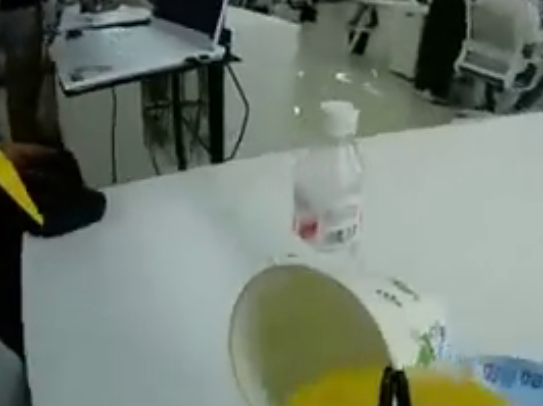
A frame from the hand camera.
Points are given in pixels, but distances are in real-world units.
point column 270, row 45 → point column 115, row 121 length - 0.83 meters.
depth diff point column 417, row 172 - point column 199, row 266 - 0.19 meters.
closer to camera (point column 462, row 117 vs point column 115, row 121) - Point column 115, row 121.
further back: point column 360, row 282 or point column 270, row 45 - Point column 270, row 45.
